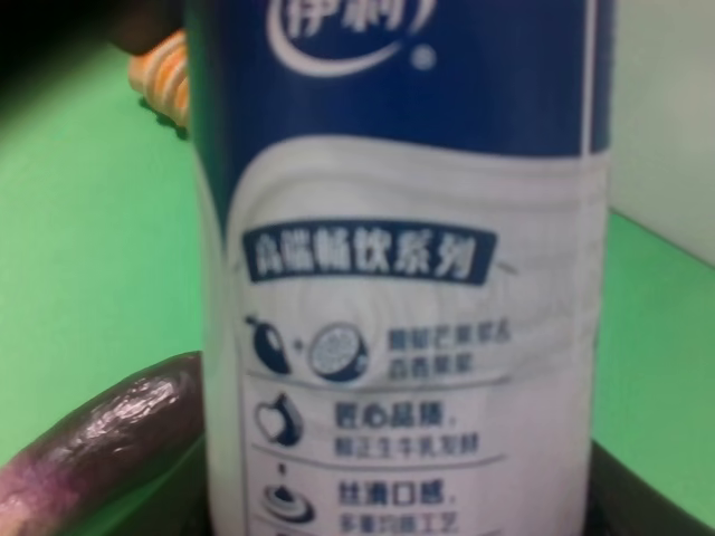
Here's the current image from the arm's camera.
lens-to-point (660, 150) distance:
41.6cm
estimated depth of point (101, 477):
27.4cm
depth to point (47, 195):
38.3cm
estimated depth of point (160, 346):
34.4cm
depth to point (671, 461):
35.9cm
sensor-to-point (136, 426) distance:
28.6cm
distance camera to point (654, 172):
42.5cm
